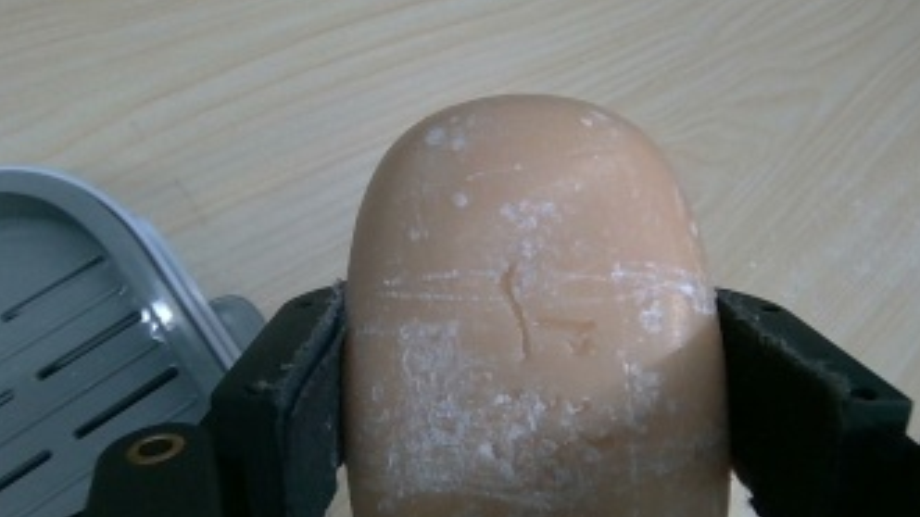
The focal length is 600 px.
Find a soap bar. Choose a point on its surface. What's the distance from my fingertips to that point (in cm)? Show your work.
Where the fingertips would meet: at (530, 326), depth ~ 11.2 cm
Soap bar: at (537, 448), depth ~ 7.3 cm
Ahead = object depth - fingertip depth = 7.3 - 11.2 = -3.9 cm
Right of the fingertips ~ -0.3 cm
Down from the fingertips ~ 1.3 cm
Total distance = sqrt(ahead**2 + right**2 + down**2) = sqrt((-3.9)**2 + (-0.3)**2 + 1.3**2) = 4.1 cm
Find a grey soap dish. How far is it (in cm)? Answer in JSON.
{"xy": [65, 346], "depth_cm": 16.8}
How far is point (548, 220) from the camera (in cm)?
8.0
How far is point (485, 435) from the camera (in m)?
0.074
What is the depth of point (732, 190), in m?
0.284
